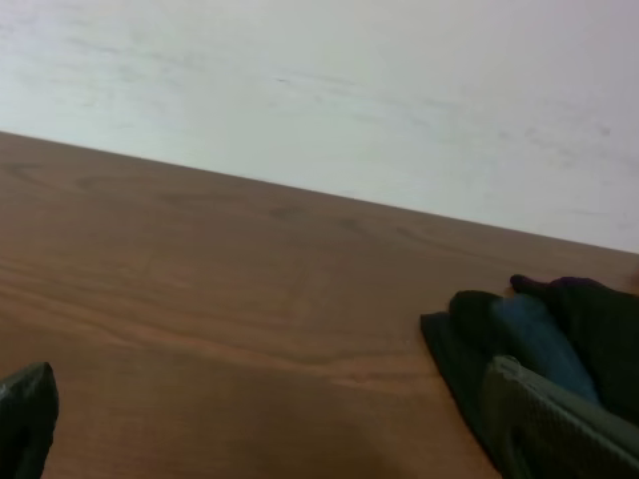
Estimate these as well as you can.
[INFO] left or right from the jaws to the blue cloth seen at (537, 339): Right.
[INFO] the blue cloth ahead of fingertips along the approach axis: 9 inches.
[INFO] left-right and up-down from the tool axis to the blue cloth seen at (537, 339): Right 9 inches, then down 6 inches.
